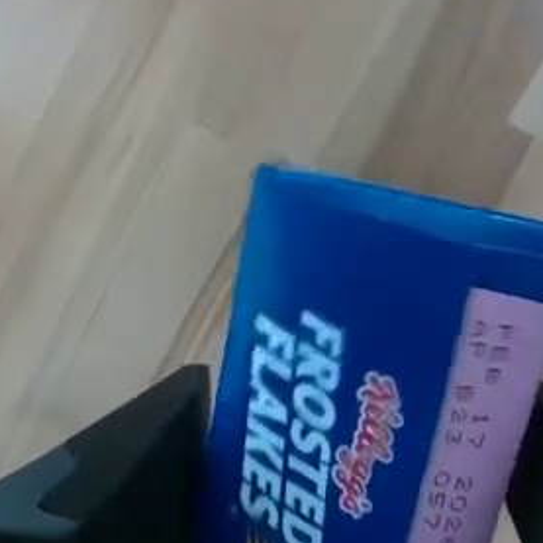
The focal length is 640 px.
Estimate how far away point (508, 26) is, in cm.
18.9
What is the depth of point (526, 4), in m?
0.19
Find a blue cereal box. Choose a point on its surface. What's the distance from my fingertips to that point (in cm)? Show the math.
Where the fingertips would meet: pixel (357, 397), depth ≈ 11.0 cm
Blue cereal box: pixel (400, 289), depth ≈ 7.6 cm
Ahead = object depth - fingertip depth = 7.6 - 11.0 = -3.4 cm
Right of the fingertips ≈ 0.2 cm
Down from the fingertips ≈ -1.9 cm
Straight-line distance = √(ahead² + right² + down²) = √((-3.4)² + 0.2² + (-1.9)²) = 3.9 cm
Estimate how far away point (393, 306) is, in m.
0.08
